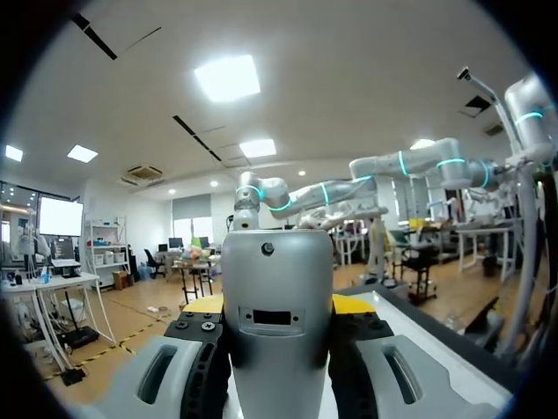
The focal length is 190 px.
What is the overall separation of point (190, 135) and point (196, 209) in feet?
10.98

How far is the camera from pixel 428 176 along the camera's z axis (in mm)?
4192

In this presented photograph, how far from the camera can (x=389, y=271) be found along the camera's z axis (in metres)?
2.83

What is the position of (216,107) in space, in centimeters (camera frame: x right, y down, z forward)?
(-80.1, -129.7, 202.4)

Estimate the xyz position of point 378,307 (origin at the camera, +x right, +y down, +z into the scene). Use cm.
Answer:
(32.7, 32.2, 49.1)

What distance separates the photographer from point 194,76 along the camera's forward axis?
1.41m

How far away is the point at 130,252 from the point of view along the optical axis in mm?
3715

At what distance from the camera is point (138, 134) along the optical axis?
2.04 meters

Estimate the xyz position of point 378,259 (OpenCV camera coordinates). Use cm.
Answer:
(125.4, 61.8, 204.5)

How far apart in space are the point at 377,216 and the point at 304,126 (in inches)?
69.44

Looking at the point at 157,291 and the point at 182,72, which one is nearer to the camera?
the point at 182,72

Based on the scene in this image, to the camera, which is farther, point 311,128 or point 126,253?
point 126,253

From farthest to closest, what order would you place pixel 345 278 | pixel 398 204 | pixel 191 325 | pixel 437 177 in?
1. pixel 398 204
2. pixel 437 177
3. pixel 345 278
4. pixel 191 325

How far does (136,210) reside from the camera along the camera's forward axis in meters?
4.29

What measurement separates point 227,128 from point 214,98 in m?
0.78

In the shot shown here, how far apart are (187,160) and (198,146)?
642 millimetres

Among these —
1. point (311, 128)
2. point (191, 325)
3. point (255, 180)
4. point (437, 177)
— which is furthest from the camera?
point (437, 177)

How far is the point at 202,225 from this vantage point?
17.562 ft

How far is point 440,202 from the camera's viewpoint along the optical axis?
368.5 centimetres

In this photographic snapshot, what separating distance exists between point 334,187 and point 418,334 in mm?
608

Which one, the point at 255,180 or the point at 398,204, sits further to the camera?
the point at 398,204

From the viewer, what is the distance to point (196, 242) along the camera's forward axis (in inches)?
90.90

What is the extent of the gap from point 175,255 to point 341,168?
17.006ft
